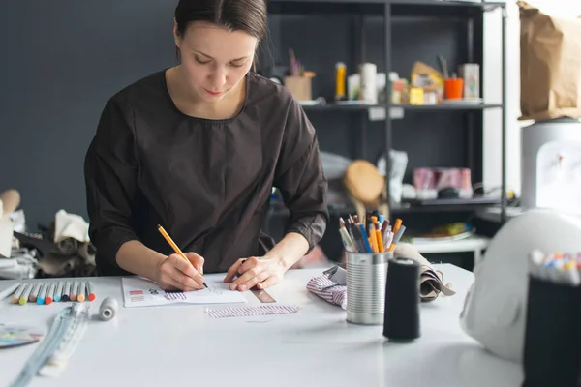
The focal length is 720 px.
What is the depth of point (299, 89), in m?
3.766
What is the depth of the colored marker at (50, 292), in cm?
147.9
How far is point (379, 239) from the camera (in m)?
1.282
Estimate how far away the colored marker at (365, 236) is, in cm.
127.1
